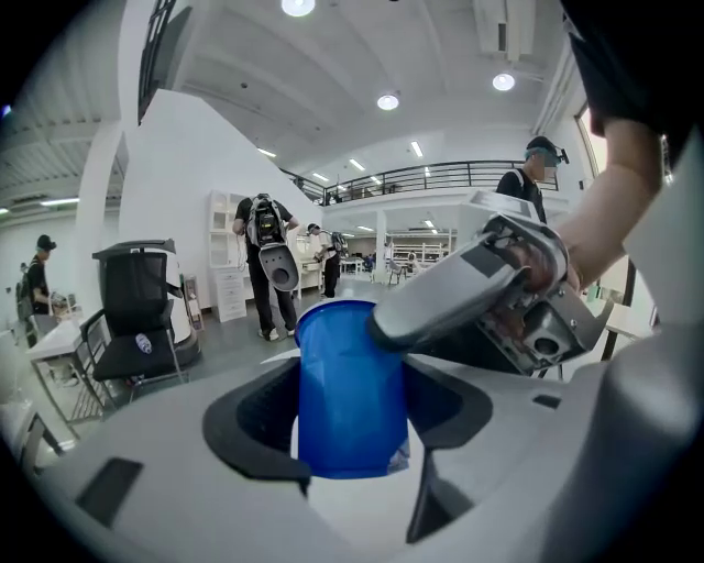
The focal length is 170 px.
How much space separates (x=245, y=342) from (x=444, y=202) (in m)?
5.159

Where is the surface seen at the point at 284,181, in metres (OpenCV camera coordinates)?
(-1.362, -2.014, 3.015)

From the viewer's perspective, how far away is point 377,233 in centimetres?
509.0

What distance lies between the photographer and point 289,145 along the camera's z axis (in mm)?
5442

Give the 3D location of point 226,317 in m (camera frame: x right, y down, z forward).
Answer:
(-1.716, 0.531, 1.952)

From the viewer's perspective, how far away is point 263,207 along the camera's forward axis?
1.280 m

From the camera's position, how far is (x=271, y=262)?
138.6cm

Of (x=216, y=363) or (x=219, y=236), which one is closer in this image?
(x=216, y=363)

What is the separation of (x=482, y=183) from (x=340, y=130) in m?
4.898

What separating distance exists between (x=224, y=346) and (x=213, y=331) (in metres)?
0.434

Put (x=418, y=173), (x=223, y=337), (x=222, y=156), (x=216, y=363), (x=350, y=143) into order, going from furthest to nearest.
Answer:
(x=350, y=143) > (x=418, y=173) > (x=222, y=156) > (x=223, y=337) > (x=216, y=363)

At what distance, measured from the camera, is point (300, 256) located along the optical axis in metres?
3.492

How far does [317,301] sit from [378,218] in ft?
11.072

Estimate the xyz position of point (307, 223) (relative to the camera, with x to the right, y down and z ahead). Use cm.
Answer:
(-100.7, -130.5, 373.1)

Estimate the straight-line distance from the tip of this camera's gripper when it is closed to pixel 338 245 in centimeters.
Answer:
301.4

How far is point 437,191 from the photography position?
12.778 feet

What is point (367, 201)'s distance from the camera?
197.73 inches

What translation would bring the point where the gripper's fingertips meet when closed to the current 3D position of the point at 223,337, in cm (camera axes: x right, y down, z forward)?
(-146.2, 61.7, 147.2)

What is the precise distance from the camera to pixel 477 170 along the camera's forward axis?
3.431 metres

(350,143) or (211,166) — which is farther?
(350,143)

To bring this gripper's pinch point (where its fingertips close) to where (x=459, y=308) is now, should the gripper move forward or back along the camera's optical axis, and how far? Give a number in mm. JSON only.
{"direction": "back", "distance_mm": 50}

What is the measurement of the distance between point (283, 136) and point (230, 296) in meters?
6.614

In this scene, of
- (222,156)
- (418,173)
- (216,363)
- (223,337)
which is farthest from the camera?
(418,173)

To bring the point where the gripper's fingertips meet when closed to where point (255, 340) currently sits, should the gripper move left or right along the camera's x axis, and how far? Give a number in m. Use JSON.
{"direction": "left", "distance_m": 1.054}

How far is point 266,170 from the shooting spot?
8.638 ft

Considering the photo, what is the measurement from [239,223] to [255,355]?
49.53 inches

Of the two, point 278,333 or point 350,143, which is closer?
point 278,333
